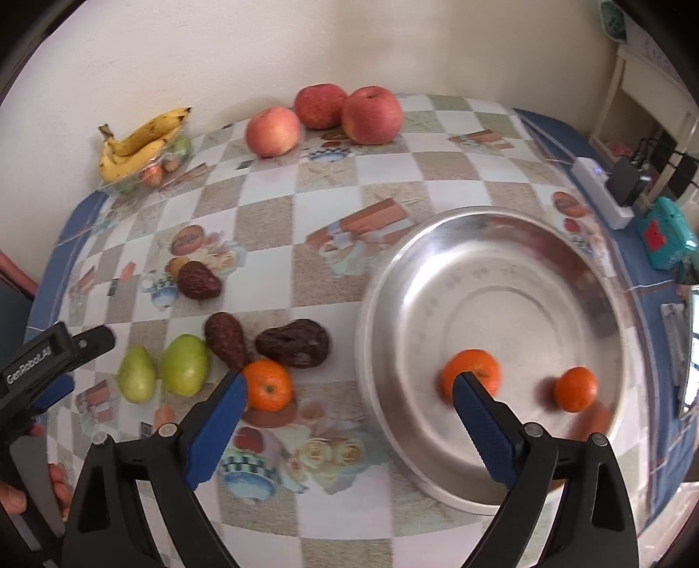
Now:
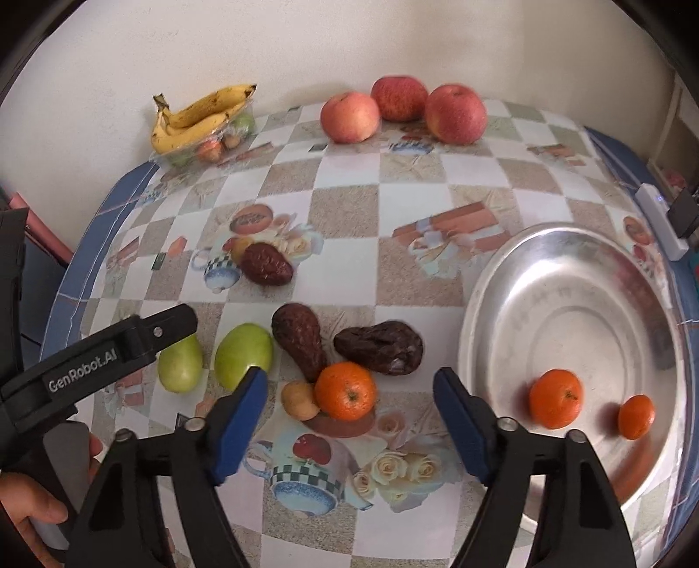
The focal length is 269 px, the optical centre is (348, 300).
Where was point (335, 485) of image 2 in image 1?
[272, 471]
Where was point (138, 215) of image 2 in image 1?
[93, 244]
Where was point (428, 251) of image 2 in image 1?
[338, 251]
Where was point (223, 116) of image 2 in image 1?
[161, 142]
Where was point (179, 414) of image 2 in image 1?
[142, 422]
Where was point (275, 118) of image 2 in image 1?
[210, 137]
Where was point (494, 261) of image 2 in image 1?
[392, 253]
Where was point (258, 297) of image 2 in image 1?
[195, 311]
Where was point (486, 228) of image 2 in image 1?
[395, 222]
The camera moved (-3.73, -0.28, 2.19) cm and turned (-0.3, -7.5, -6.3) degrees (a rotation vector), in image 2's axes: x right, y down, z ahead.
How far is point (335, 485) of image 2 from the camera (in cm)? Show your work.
In image 1: (272, 471)
Lens distortion: too large to triangulate
Depth by eye ≈ 14.0 cm
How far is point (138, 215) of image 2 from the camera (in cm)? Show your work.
In image 1: (93, 244)
Lens distortion: too large to triangulate
Depth by eye ≈ 32.7 cm
